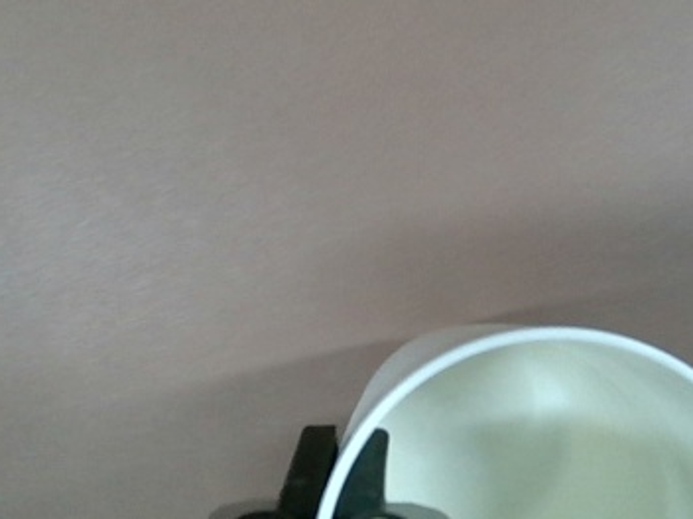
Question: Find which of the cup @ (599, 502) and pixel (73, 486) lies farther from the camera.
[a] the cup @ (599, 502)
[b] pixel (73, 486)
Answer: [b] pixel (73, 486)

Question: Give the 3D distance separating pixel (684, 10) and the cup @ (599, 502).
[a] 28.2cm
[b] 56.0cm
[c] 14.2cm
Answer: [c] 14.2cm

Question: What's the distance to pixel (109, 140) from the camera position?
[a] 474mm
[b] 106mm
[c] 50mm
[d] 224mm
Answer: [d] 224mm

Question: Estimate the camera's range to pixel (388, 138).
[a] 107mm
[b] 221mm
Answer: [b] 221mm

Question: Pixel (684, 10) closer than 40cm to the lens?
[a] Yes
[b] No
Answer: [a] Yes

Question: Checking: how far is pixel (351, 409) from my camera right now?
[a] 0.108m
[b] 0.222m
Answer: [b] 0.222m

